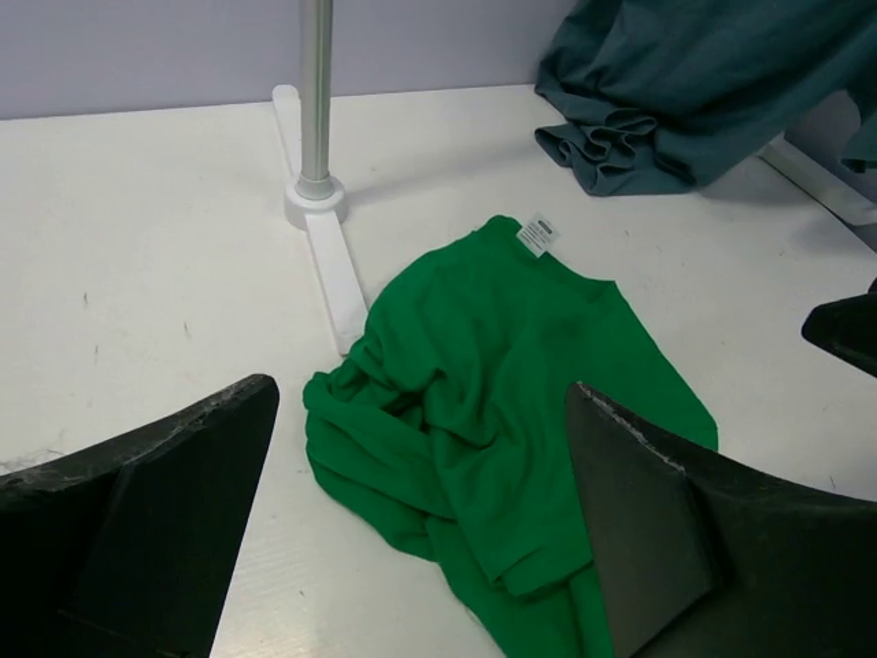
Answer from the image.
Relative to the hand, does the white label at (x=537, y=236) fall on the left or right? Right
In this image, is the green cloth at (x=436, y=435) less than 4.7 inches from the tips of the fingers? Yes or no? No
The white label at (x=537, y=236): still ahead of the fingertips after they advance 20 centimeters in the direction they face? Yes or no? Yes
